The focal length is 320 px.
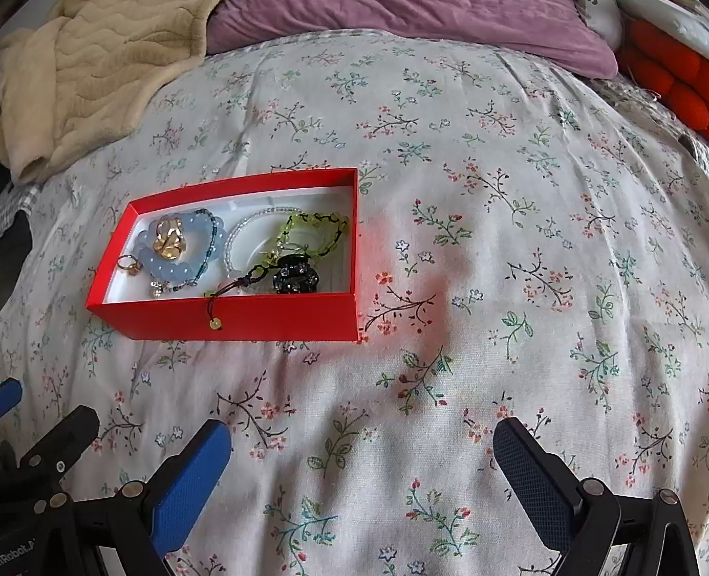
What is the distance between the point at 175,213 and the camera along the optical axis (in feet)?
0.663

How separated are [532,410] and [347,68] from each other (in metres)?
0.382

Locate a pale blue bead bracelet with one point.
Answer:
[170, 271]

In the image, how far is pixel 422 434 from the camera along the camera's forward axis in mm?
153

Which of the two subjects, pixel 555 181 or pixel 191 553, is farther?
pixel 555 181

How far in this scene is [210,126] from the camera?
0.310m

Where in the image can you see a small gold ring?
[128, 264]

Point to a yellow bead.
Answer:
[215, 324]

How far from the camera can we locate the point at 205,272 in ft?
0.594

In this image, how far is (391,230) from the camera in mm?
230

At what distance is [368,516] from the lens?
5.35 inches

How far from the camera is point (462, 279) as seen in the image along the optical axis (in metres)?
0.200

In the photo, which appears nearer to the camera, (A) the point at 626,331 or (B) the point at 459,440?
(B) the point at 459,440

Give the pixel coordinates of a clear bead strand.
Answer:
(242, 225)

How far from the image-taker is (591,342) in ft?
0.564

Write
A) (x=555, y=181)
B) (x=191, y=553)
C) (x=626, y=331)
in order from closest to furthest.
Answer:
(x=191, y=553), (x=626, y=331), (x=555, y=181)

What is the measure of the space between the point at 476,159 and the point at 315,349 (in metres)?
0.215

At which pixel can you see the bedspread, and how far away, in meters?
[540, 278], 0.200 meters

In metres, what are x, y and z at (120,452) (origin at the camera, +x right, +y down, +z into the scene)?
(-0.168, 0.108, 0.155)

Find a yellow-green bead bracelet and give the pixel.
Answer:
(309,226)

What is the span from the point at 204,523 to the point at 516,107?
46.8 cm

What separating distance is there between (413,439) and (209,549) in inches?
5.59

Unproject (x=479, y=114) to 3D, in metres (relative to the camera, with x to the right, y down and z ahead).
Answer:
(0.131, -0.193, 0.287)
